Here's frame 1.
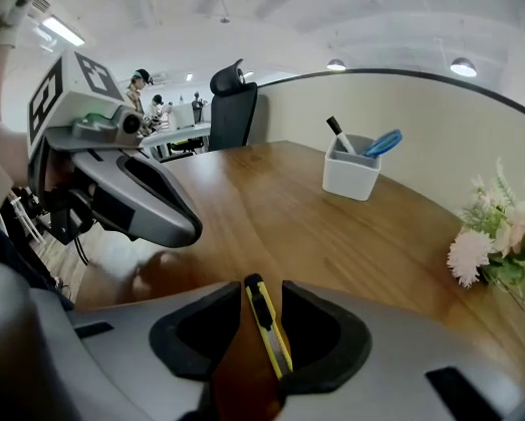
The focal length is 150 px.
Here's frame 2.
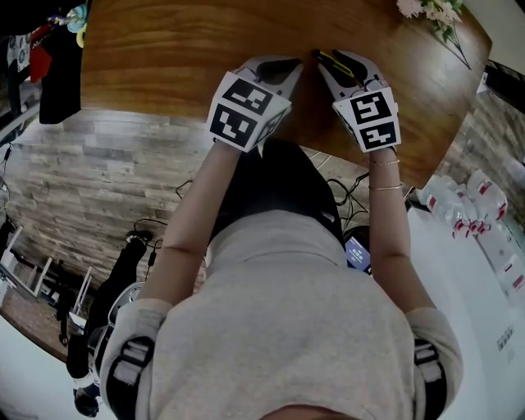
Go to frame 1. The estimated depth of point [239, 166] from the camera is 377 millimetres.
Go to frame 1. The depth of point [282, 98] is 580 millimetres.
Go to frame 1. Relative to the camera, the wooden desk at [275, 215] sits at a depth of 213 millimetres.
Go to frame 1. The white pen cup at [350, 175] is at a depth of 219 millimetres.
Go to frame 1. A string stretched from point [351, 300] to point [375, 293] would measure 70 millimetres.
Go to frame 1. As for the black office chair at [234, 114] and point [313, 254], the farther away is the black office chair at [234, 114].
